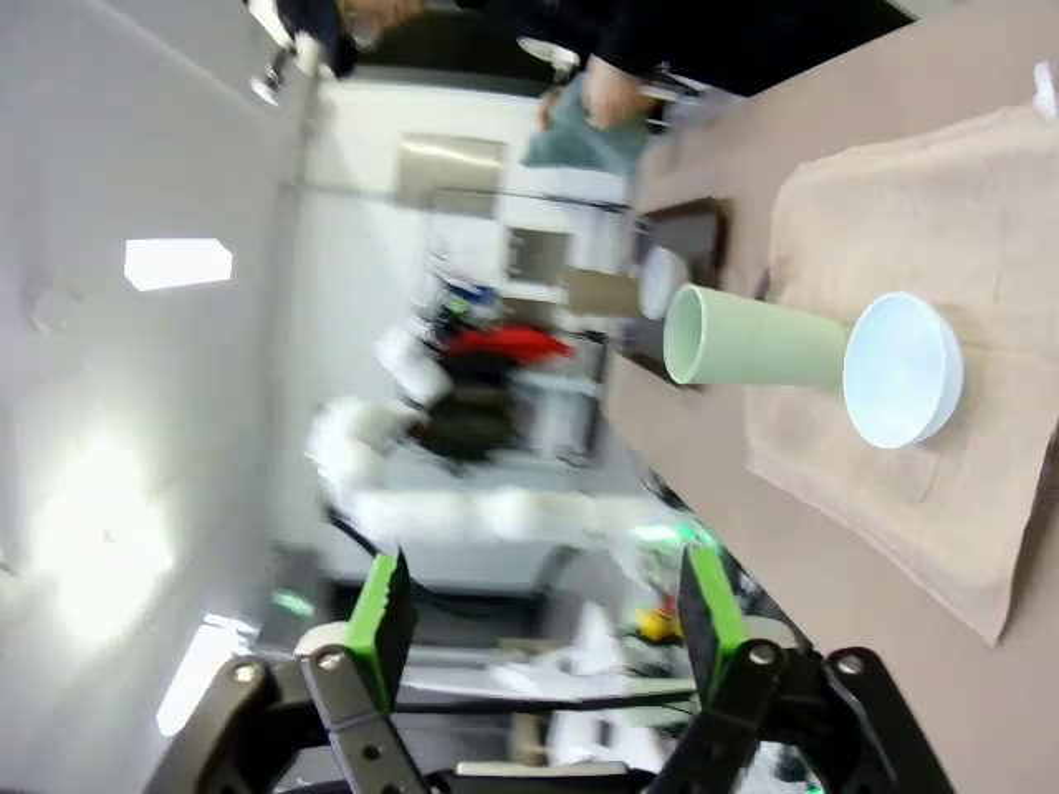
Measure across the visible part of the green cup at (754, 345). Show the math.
Real size ≈ 7.0 cm
Endpoints: (753, 382), (756, 301)
Apparent size = √((756 − 753)² + (382 − 301)²) = 81 px
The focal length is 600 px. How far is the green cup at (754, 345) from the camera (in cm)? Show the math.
Depth = focal length × real size ÷ apparent size = 600 × 7.0 ÷ 81 = 51.9 cm
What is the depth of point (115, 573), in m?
2.194
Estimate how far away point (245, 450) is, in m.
3.916
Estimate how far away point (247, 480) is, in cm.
395.8
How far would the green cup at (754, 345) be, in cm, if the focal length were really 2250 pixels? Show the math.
Depth = focal length × real size ÷ apparent size = 2250 × 7.0 ÷ 81 = 194.4 cm
